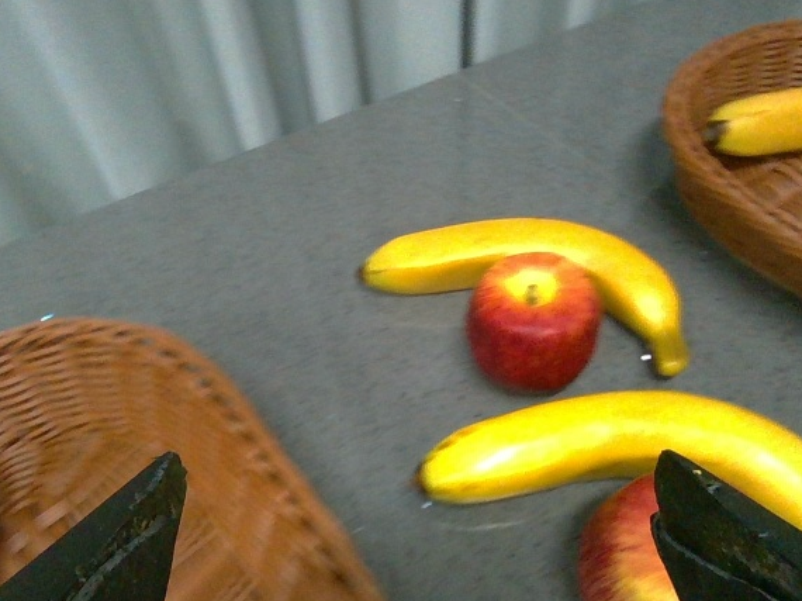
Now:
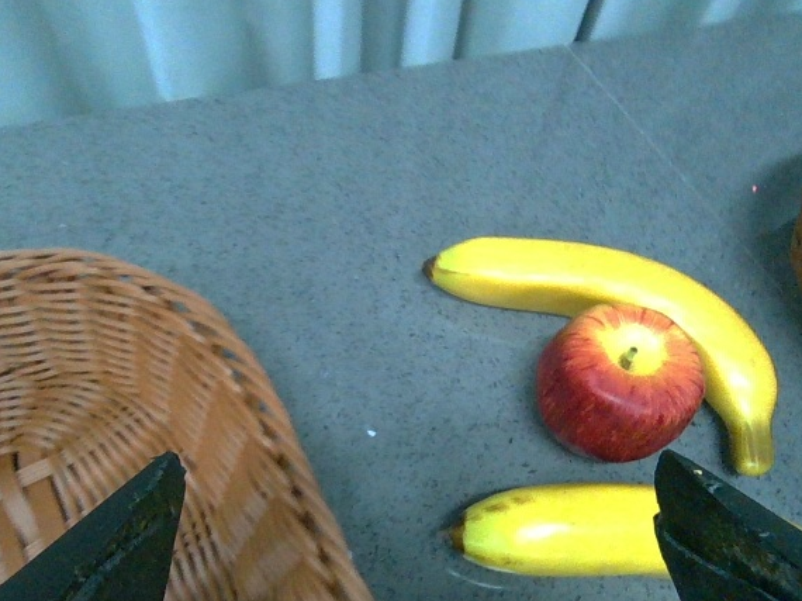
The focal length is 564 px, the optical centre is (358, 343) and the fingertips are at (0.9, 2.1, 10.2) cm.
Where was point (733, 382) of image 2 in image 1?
[641, 301]
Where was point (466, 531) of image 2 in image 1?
[425, 472]
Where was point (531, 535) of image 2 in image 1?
[480, 461]
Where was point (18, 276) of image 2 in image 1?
[11, 350]
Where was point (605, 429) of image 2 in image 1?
[525, 358]
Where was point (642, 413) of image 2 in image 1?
[547, 333]
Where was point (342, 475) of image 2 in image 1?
[319, 460]
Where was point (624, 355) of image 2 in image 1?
[526, 293]
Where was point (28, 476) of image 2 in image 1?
[45, 520]
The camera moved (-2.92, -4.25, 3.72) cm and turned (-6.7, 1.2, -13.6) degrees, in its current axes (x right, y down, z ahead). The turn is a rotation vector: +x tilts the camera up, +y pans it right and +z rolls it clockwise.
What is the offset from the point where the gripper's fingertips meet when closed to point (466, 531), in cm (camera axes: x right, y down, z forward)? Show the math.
In image 1: (425, 472)
Lens distortion: small
With the camera's turn undone = (425, 472) rotated by (6.7, -1.2, 13.6) degrees = (388, 415)
Shift in y = 415 − 531 = -116 px
Pixels from centre = 415 − 343 = 72 px
Depth = (focal length × move down − pixels from centre × move ahead) / shift = (564 × (-4.25) − 72 × 3.72) / (-116) = (-2397 − 267.84) / (-116) = -2664.84 / (-116) = 23.0 cm
Right of the camera = (x − centre x) × depth / focal length = (466 − 358) × 23.0 / 564 = 4.4 cm
Down from the camera = (y − centre y) × depth / focal length = (531 − 343) × 23.0 / 564 = 7.7 cm
Offset = (right, down, depth) − fingertips = (4.4, 7.7, 23.0) − (0.9, 2.1, 10.2) = (3.5, 5.6, 12.8) cm
Would closing now pinch that exact spot? no
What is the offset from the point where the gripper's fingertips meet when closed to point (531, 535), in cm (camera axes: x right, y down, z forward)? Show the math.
In image 1: (480, 461)
Lens distortion: small
With the camera's turn undone = (480, 461) rotated by (6.7, -1.2, 13.6) degrees = (443, 417)
Shift in y = 417 − 535 = -118 px
Pixels from centre = 417 − 343 = 74 px
Depth = (focal length × move down − pixels from centre × move ahead) / shift = (564 × (-4.25) − 74 × 3.72) / (-118) = (-2397 − 275.28) / (-118) = -2672.28 / (-118) = 22.6 cm
Right of the camera = (x − centre x) × depth / focal length = (531 − 358) × 22.6 / 564 = 6.9 cm
Down from the camera = (y − centre y) × depth / focal length = (535 − 343) × 22.6 / 564 = 7.7 cm
Offset = (right, down, depth) − fingertips = (6.9, 7.7, 22.6) − (0.9, 2.1, 10.2) = (6.0, 5.6, 12.4) cm
Would closing now pinch that exact spot? no
